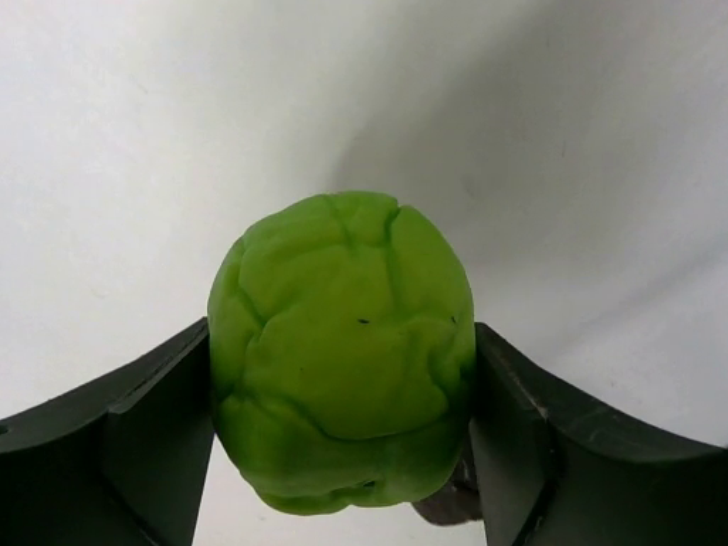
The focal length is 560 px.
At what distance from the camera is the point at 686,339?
22.6 centimetres

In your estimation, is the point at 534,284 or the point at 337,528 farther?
the point at 337,528

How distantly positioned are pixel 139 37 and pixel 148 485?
133 mm

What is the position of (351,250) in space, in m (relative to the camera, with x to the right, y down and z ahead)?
(-0.003, -0.005, 0.113)

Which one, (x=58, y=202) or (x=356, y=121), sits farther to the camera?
(x=58, y=202)

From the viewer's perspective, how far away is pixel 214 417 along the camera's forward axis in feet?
0.394

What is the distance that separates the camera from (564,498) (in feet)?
0.227

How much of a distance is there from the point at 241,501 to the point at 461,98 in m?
0.311

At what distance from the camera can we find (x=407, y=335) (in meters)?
0.106

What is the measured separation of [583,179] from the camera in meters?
0.183

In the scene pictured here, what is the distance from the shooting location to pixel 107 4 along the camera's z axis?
162 mm

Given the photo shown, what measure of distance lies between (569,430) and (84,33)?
0.175 m

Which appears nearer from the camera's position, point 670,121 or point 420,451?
point 420,451

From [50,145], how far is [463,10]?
149 millimetres

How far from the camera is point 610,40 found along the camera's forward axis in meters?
0.153

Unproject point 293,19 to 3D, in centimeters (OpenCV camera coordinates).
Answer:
(-2.0, -7.3, 15.9)

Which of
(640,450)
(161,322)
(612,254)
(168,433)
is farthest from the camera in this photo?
(161,322)

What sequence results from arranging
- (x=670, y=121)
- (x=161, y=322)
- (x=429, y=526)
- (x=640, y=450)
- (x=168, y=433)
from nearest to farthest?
1. (x=640, y=450)
2. (x=168, y=433)
3. (x=670, y=121)
4. (x=161, y=322)
5. (x=429, y=526)

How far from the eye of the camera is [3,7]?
0.543 ft

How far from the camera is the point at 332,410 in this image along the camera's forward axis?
0.104 m

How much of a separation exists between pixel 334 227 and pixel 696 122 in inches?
4.80

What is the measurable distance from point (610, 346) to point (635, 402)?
0.042m

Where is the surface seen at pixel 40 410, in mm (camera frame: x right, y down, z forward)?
(-51, 22, 87)
